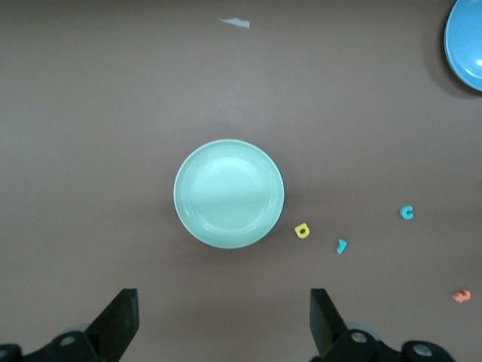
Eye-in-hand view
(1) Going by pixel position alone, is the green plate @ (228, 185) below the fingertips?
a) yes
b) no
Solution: b
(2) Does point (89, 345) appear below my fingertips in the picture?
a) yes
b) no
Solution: a
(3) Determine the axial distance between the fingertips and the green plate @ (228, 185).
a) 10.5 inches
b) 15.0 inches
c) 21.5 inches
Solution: b
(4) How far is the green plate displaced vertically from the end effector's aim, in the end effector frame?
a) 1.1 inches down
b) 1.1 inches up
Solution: b
